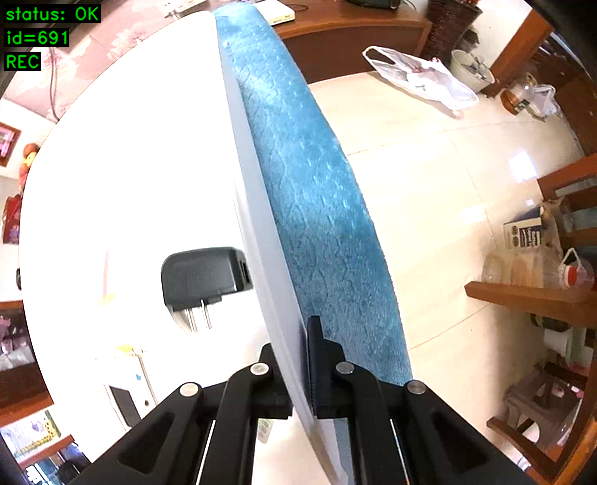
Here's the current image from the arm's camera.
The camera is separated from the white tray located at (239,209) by sixty-three millimetres.
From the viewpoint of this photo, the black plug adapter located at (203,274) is one hundred twenty-five millimetres away.
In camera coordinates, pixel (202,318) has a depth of one hundred forty-three millimetres.
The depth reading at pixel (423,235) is seven hundred seventy-three millimetres.
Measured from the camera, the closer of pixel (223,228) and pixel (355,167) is pixel (223,228).
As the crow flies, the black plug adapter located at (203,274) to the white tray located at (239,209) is seventy-seven millimetres.
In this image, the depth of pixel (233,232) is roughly one hundred forty-five millimetres.
